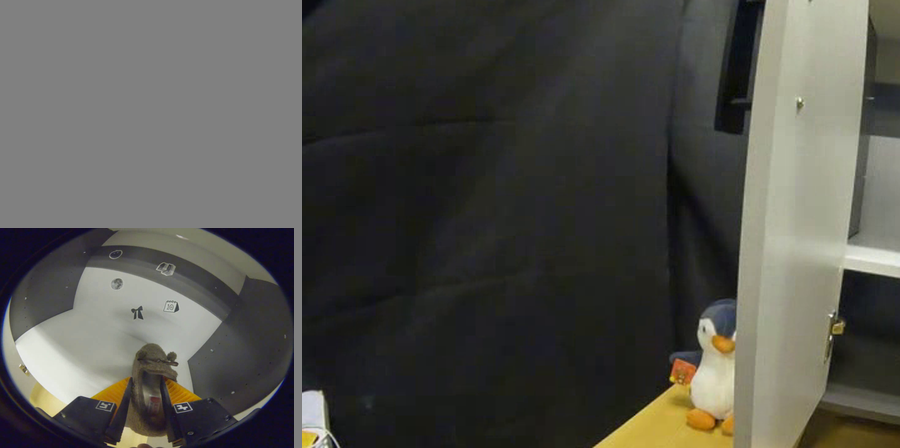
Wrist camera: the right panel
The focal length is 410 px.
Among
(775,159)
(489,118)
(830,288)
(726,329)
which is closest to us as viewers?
(775,159)

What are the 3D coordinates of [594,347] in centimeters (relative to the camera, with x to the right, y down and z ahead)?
(-2.5, 29.7, 84.4)

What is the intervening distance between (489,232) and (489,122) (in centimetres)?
22.6

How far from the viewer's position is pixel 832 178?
28.8cm

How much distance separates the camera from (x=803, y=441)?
0.426 meters

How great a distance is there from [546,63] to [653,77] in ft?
0.899

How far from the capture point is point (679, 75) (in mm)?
951

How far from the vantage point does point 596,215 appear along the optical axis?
84.9 centimetres

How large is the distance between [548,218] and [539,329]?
242mm

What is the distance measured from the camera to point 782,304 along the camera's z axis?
0.228 metres

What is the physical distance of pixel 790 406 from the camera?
0.275 meters

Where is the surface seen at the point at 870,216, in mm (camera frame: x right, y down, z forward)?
(430, -31, 544)

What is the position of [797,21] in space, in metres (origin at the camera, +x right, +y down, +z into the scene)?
(0.095, -0.148, 0.195)

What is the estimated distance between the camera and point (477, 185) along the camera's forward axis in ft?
2.354

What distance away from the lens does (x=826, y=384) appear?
0.402 meters

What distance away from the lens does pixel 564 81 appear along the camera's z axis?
796mm

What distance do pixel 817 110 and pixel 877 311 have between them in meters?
0.493

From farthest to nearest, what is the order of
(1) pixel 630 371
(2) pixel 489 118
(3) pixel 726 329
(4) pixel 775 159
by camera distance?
(1) pixel 630 371 → (2) pixel 489 118 → (3) pixel 726 329 → (4) pixel 775 159

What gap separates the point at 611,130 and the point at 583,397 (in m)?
0.651

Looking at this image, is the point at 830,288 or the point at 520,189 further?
the point at 520,189

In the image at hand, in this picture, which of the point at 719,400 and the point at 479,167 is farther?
the point at 479,167

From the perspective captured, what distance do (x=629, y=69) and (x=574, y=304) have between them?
0.594 m

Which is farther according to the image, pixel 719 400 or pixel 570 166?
pixel 570 166
